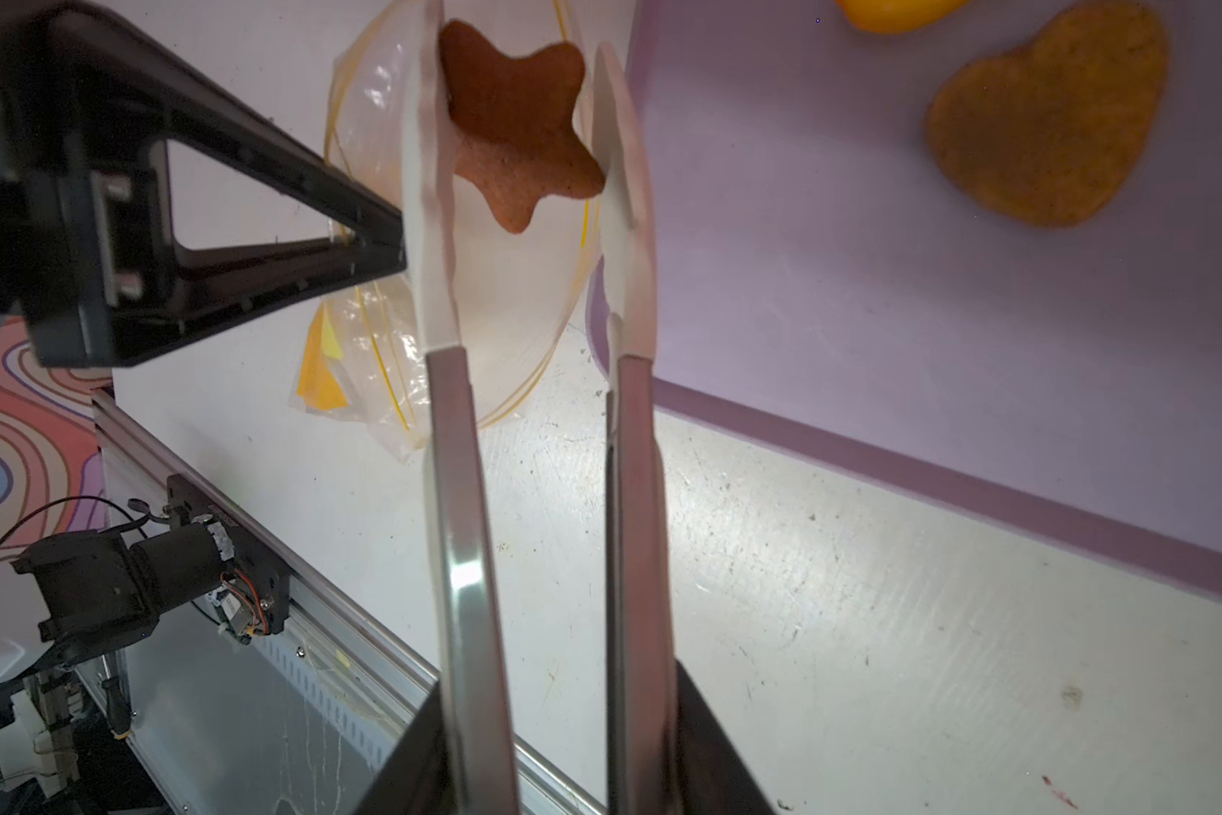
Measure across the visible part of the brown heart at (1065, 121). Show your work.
True size ≈ 4.9 cm
Opposite edges: (1021, 44), (1110, 200)
Size in the image = √((1110 - 1021)² + (200 - 44)²) = 180 px
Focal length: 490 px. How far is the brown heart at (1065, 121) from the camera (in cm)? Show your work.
Distance = focal length · true size / size in the image = 490 · 4.9 / 180 = 13.3 cm
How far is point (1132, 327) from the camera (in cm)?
14.6
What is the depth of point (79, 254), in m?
0.11
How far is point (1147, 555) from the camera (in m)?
0.15
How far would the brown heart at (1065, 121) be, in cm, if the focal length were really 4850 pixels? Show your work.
Distance = focal length · true size / size in the image = 4850 · 4.9 / 180 = 132.0 cm
